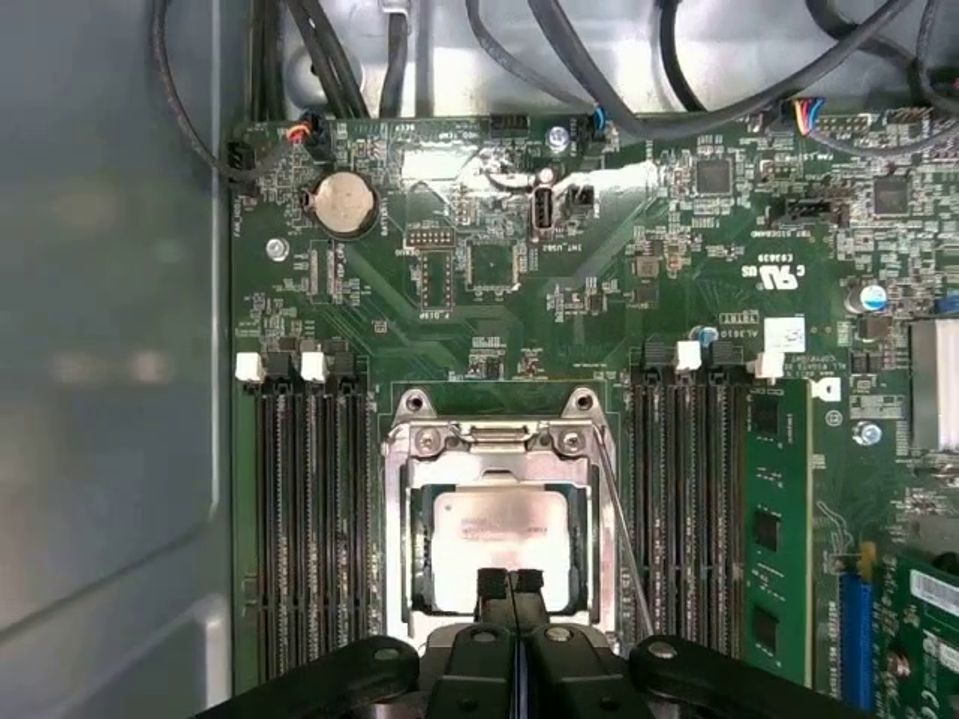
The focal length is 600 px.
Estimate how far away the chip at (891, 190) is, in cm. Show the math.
Physical size ~ 1.3 cm
Edge pixels: (891, 176), (891, 214)
Apparent size = 214 - 176 = 38 px
Distance = focal length * physical size / apparent size = 600 * 1.3 / 38 = 20.5 cm
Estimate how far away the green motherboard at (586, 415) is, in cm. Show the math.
Physical size ~ 22.4 cm
Edge pixels: (234, 415), (911, 415)
Apparent size = 911 - 234 = 677 px
Distance = focal length * physical size / apparent size = 600 * 22.4 / 677 = 19.9 cm
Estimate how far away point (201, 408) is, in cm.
18.5
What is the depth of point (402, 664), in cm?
10.4
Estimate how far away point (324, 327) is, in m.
0.200
